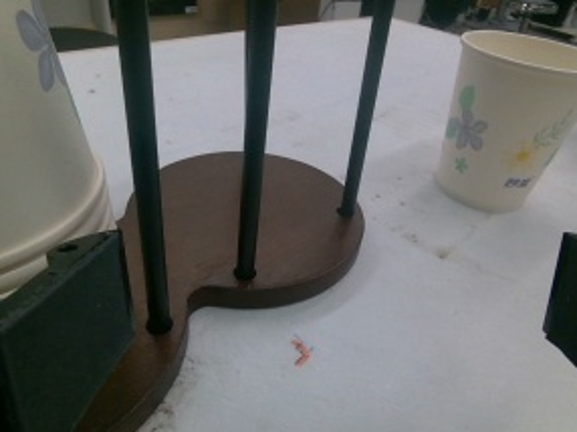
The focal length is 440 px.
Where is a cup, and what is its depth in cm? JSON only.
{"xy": [529, 77], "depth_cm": 19.6}
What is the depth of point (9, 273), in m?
0.101
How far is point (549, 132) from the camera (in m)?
0.213
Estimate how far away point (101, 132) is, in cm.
26.8
